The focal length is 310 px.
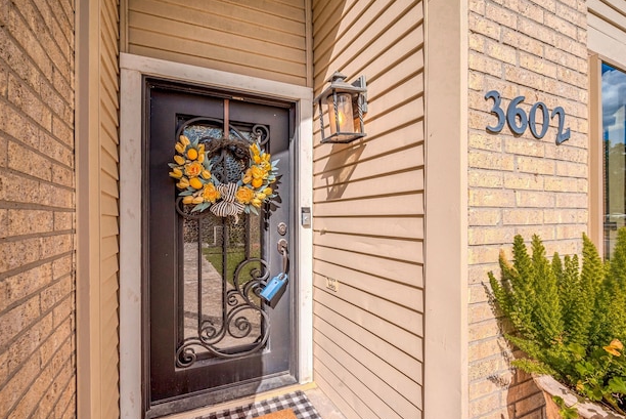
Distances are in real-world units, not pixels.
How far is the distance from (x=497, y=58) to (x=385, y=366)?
4.71 ft

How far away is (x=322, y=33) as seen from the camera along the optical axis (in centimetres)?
210

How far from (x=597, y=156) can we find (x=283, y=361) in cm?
219

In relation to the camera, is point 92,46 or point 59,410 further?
point 92,46

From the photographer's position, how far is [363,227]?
1.67 meters

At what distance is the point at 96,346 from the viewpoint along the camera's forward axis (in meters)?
1.24

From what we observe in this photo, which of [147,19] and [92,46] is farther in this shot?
[147,19]

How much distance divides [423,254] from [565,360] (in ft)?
1.78

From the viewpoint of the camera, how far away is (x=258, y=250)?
2.12 m

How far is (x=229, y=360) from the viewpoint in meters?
2.04

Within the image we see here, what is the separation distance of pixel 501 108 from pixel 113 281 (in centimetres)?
196

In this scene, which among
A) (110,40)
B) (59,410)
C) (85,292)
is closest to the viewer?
(59,410)

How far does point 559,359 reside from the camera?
1015 mm

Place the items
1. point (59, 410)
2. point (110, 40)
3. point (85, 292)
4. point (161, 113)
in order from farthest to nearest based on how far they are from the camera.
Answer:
point (161, 113) > point (110, 40) > point (85, 292) > point (59, 410)

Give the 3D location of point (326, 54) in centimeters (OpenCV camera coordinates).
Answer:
(9, -102, 204)

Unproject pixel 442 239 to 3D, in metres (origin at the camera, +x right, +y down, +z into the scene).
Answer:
(0.49, 0.11, 1.18)

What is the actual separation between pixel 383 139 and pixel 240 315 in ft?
4.74

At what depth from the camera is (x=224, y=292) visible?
203cm

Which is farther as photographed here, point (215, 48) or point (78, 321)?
point (215, 48)

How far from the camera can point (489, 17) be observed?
1191 millimetres

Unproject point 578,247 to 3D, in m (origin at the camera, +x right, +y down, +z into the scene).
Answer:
(1.26, 0.18, 1.47)

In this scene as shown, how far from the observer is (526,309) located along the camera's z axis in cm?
108

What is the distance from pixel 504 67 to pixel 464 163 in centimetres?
46
